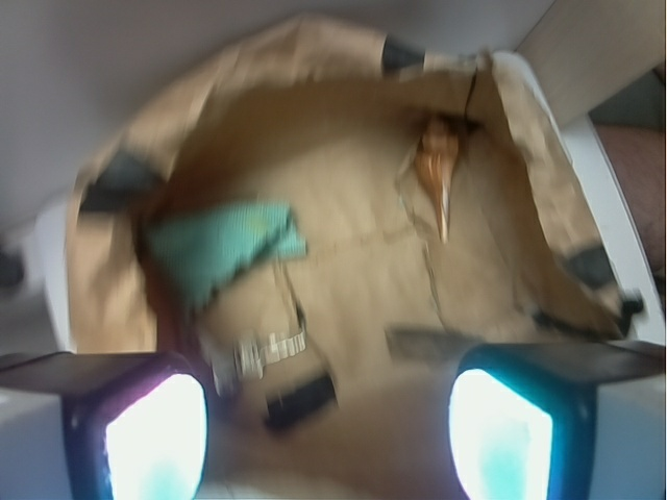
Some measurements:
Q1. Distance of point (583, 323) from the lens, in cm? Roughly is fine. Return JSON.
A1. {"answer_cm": 17}

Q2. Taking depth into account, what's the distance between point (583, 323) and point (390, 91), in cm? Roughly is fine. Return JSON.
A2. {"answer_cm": 17}

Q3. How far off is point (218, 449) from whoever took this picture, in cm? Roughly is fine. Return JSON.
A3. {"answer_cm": 23}

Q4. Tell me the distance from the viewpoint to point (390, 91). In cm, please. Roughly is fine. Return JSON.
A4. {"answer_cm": 19}

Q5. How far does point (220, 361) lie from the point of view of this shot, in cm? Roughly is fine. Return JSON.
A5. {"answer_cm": 24}

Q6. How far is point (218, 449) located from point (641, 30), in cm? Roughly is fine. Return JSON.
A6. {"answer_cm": 37}

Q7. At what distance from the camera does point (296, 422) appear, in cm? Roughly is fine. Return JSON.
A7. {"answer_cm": 24}

